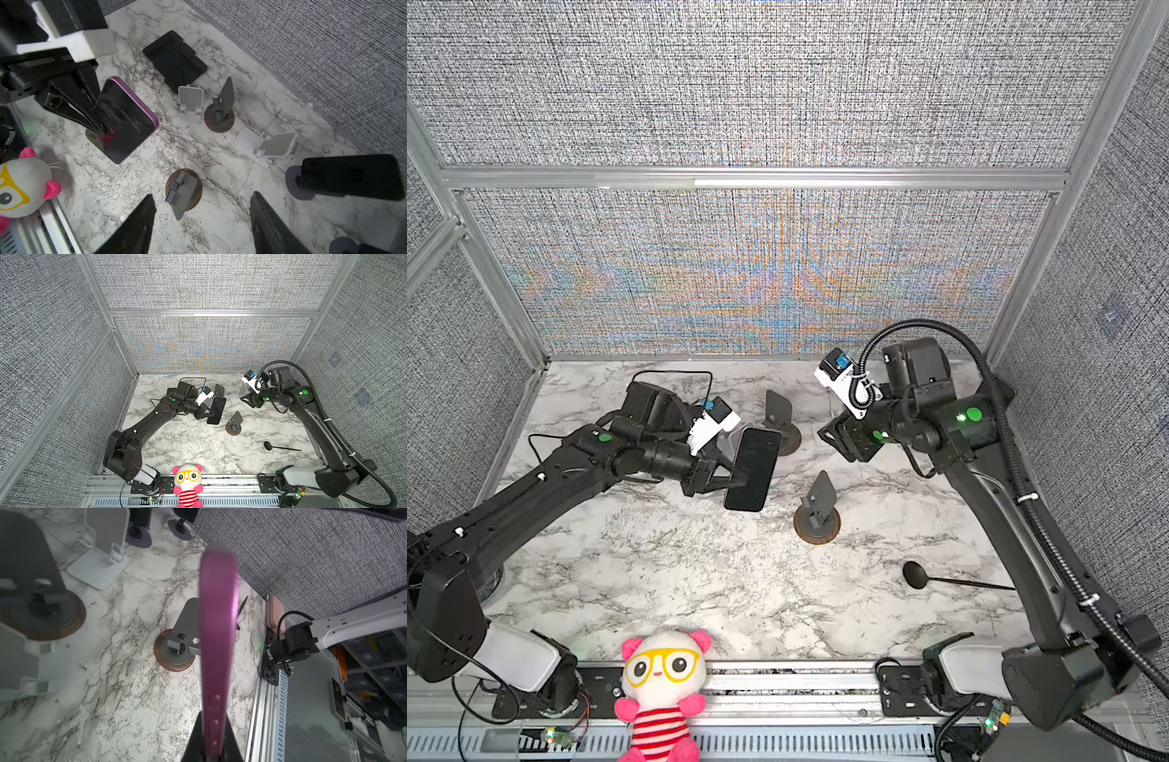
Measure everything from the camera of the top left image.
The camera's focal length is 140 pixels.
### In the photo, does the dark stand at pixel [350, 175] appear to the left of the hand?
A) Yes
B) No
B

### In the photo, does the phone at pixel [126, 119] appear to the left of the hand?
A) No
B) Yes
B

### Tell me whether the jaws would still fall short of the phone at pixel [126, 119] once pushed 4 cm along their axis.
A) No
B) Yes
B

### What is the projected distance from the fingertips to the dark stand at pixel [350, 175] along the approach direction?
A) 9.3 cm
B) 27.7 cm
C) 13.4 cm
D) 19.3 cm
C

